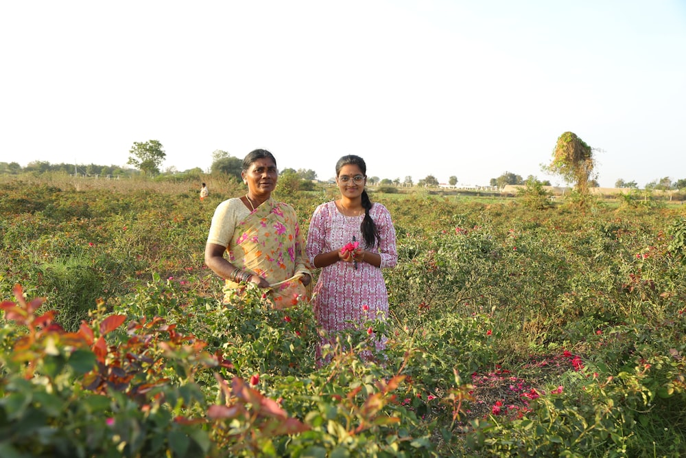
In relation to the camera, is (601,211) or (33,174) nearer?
(601,211)

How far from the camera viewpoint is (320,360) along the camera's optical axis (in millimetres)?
2189

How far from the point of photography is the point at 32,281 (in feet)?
12.7

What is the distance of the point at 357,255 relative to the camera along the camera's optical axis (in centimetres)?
229

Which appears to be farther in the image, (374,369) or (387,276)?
(387,276)

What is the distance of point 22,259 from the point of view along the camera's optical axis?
4770 millimetres

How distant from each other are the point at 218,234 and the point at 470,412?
182 centimetres

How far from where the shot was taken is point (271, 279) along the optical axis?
7.20ft

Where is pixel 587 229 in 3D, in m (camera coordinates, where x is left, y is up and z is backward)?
(-4.20, 0.00, -7.73)

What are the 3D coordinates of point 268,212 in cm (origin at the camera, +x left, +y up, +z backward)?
(38, 8, -227)

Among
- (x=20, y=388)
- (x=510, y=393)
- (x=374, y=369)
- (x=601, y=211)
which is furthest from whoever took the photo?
(x=601, y=211)

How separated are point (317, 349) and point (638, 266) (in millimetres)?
2827

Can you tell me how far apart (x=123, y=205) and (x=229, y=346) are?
38.2ft

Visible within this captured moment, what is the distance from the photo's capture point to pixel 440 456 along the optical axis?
1.31 metres

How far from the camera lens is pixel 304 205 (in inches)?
566

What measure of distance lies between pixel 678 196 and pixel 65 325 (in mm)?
38578

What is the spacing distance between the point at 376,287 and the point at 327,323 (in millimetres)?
341

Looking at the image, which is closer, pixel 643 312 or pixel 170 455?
pixel 170 455

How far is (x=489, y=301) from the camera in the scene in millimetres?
3725

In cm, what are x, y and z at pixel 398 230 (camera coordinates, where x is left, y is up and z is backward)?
(-75, -2, -612)

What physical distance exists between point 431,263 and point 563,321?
5.35 feet

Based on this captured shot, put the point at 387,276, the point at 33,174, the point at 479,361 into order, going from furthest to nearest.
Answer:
the point at 33,174
the point at 387,276
the point at 479,361

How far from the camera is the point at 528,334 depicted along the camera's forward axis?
12.6ft
